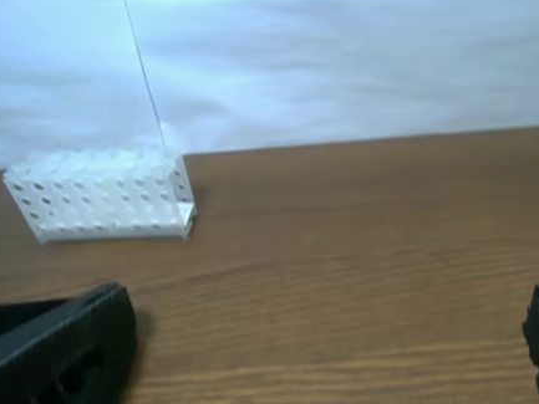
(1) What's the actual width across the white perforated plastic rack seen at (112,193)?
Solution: Somewhere near 0.103 metres.
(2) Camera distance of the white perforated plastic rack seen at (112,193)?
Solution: It's 0.446 metres away.
